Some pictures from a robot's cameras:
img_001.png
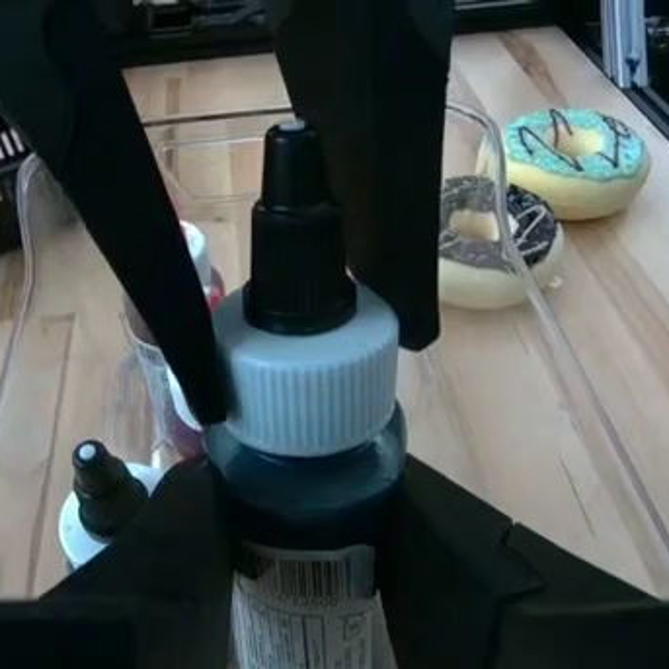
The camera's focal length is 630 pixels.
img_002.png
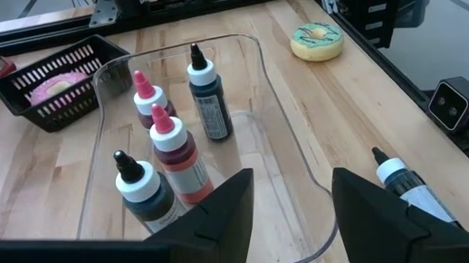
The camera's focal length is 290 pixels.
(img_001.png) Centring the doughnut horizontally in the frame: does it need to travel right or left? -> left
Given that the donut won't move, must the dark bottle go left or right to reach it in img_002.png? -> left
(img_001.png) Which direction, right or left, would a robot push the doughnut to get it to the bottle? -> left
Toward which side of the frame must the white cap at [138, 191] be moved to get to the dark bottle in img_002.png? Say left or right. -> right
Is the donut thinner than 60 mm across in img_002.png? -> No.
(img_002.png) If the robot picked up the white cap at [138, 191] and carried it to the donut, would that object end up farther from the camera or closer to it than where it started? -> farther
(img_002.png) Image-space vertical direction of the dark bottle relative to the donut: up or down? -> down
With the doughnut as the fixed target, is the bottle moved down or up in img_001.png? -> up
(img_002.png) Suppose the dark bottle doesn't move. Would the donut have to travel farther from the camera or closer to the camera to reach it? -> closer
